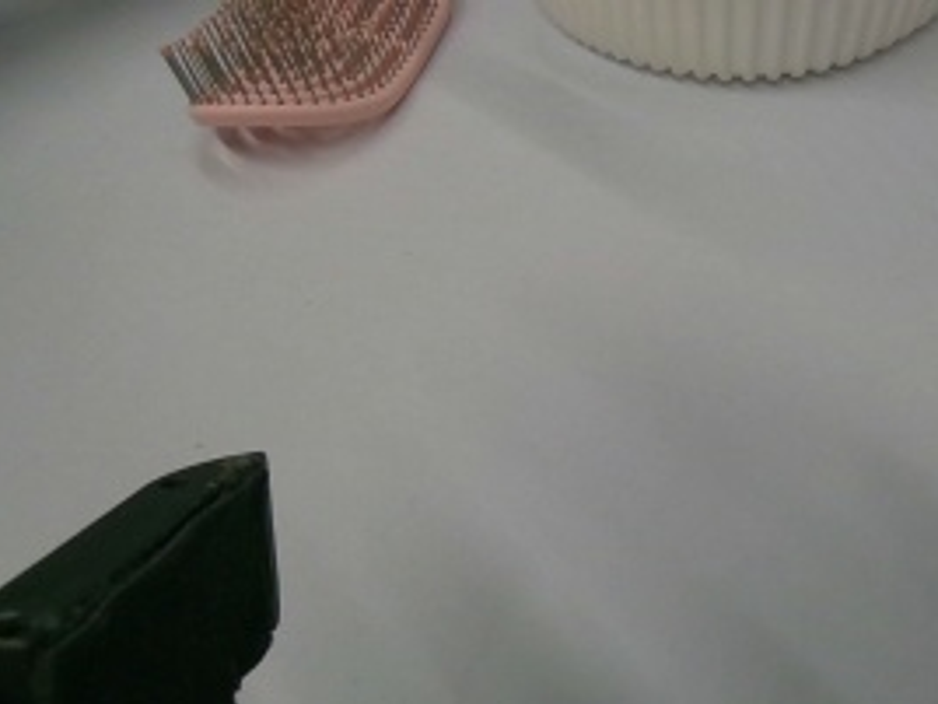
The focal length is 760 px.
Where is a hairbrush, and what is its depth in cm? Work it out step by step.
Position in the image: (285, 61)
Opposite edges: (166, 63), (425, 63)
Size in the image = 425 − 166 = 259 px
Real size ≈ 9.4 cm
Distance = focal length × real size ÷ size in the image = 760 × 9.4 ÷ 259 = 27.6 cm
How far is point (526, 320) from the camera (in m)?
0.19
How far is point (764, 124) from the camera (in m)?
0.22
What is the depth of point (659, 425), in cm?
16.3
